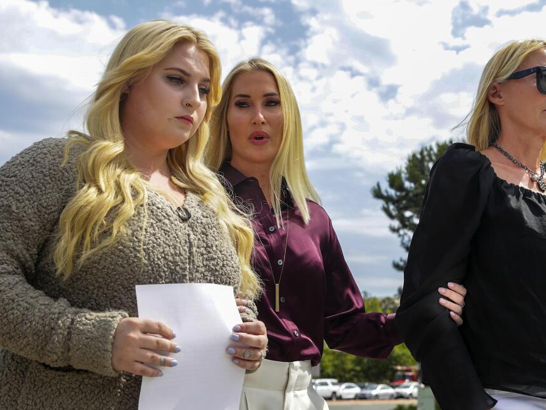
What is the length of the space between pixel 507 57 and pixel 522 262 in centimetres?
83

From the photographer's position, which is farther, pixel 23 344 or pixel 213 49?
pixel 213 49

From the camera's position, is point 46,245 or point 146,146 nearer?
point 46,245

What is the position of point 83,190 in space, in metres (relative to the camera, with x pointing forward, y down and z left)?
(1.85, -0.03, 0.46)

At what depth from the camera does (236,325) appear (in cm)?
199

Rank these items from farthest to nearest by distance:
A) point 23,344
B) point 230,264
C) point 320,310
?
point 320,310 → point 230,264 → point 23,344

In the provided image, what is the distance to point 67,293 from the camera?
1.84m

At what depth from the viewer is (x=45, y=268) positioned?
6.06 ft

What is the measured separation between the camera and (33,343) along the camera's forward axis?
167cm

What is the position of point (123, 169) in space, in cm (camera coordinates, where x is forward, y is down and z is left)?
(203, -10, 40)

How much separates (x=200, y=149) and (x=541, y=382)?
1.29 metres

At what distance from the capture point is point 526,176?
2.63m

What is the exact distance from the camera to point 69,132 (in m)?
2.11

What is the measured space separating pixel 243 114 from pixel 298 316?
2.84 ft

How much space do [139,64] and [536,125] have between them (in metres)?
1.42

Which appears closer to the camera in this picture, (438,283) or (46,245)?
(46,245)

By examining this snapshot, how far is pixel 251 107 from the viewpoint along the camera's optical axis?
10.2ft

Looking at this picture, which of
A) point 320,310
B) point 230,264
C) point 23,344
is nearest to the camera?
point 23,344

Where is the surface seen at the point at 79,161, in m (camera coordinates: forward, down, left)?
(1.94, -0.11, 0.49)

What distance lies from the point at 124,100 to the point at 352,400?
5690cm

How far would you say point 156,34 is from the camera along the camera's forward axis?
217cm

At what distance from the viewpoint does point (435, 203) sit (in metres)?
2.43

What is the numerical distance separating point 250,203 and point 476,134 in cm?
92
